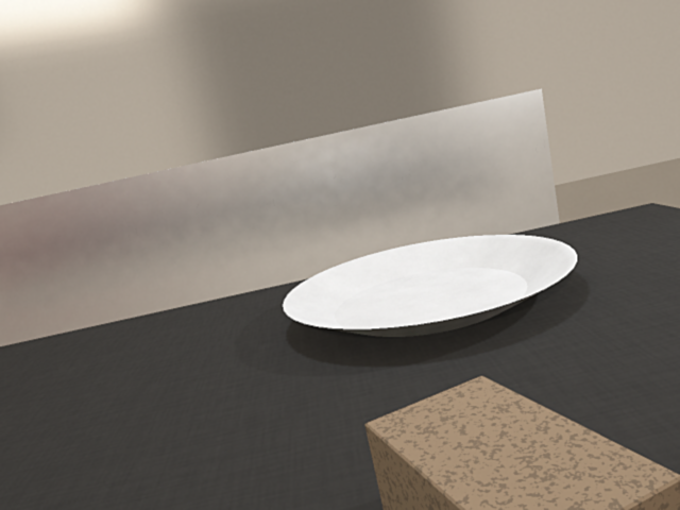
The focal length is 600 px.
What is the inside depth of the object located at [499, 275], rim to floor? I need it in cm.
roughly 2.2 cm
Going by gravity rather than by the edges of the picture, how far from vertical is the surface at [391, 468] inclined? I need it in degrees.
roughly 0 degrees
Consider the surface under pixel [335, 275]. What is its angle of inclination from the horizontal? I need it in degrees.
roughly 29 degrees
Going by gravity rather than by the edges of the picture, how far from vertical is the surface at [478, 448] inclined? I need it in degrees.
roughly 90 degrees
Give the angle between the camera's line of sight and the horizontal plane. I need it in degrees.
roughly 12 degrees
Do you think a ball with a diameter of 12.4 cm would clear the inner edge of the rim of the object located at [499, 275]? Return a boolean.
true
